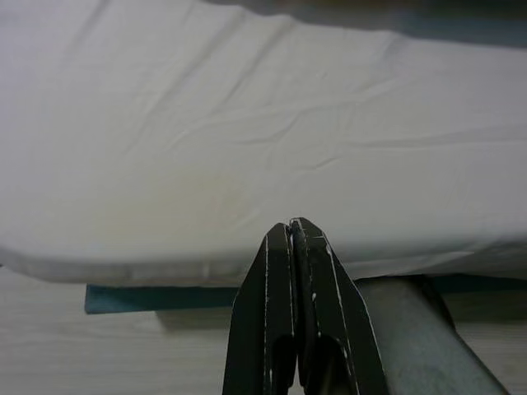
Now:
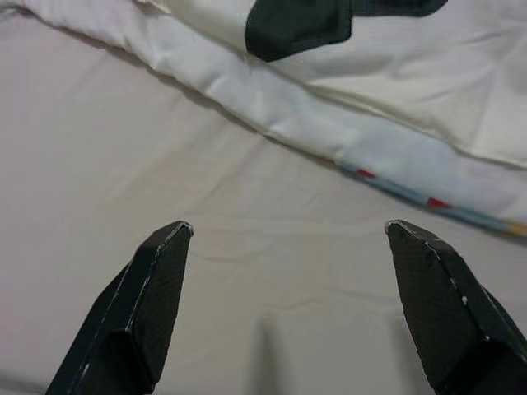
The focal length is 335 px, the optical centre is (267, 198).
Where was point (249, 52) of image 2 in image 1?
out of view
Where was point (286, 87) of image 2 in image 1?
out of view
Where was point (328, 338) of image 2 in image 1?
[370, 182]
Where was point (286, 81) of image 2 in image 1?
out of view
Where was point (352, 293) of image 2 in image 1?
[384, 143]
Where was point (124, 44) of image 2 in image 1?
out of view
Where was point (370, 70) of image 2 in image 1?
out of view
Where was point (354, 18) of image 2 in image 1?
out of view
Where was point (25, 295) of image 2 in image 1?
[109, 200]
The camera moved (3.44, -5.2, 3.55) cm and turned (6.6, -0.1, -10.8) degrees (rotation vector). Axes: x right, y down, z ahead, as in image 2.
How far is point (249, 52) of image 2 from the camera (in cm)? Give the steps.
In image 1: out of view, so can't triangulate
Depth ~ 21.7 cm
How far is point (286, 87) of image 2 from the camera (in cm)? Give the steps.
In image 1: out of view, so can't triangulate
Depth ~ 21.8 cm
